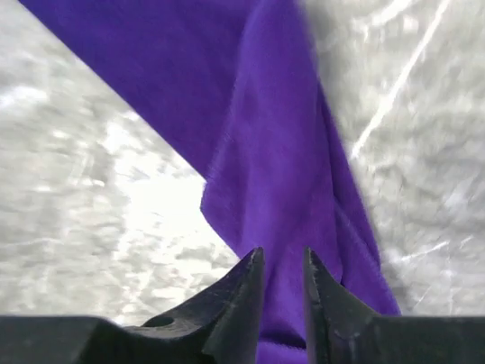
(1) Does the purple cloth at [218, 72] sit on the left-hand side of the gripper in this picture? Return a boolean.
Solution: True
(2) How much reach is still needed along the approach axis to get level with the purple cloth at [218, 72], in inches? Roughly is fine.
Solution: 5
